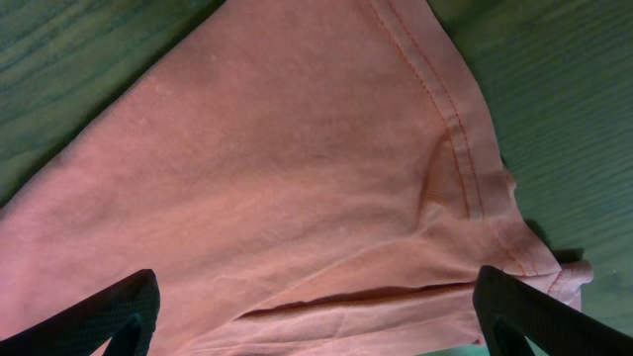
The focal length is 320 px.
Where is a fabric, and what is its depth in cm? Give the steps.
Location: (284, 176)
Edges: (35, 177), (509, 177)
Size in pixels = 509 - 35 = 474 px
Actual size: about 24.4 cm
Depth = focal length * actual size / size in pixels = 320 * 24.4 / 474 = 16.5 cm
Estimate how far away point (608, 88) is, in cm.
14.6
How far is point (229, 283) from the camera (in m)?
0.205
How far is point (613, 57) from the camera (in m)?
0.139
